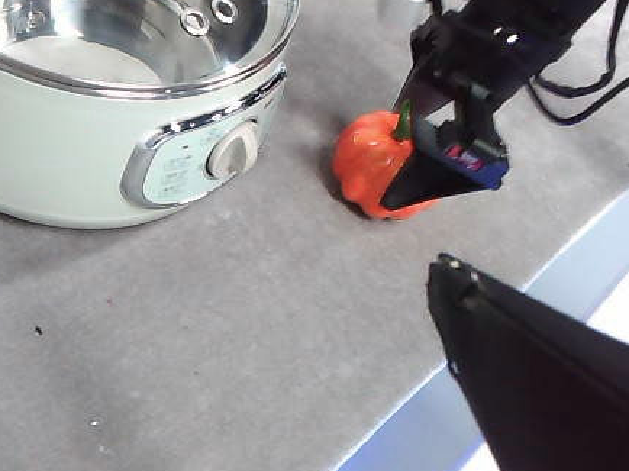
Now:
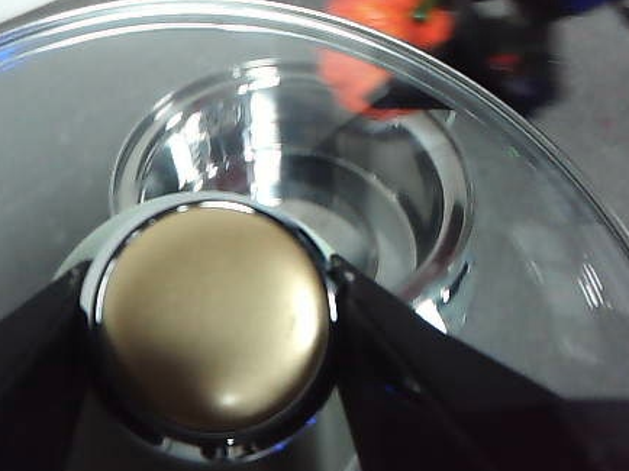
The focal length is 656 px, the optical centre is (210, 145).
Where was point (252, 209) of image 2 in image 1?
moved
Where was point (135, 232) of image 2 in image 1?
moved
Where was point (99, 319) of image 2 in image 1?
moved
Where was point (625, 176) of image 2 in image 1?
[399, 67]
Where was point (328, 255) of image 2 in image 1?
moved
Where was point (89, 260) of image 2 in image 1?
moved
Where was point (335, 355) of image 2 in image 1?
on the gripper
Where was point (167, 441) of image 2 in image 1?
moved
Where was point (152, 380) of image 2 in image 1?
moved
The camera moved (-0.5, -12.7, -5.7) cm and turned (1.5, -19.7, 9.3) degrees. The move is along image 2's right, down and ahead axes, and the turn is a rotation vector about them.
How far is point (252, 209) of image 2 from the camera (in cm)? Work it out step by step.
Match in image 1: it moved, so can't triangulate
Estimated depth ~ 11.6 cm
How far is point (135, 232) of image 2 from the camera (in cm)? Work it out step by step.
Match in image 1: it moved, so can't triangulate
Estimated depth ~ 11.6 cm
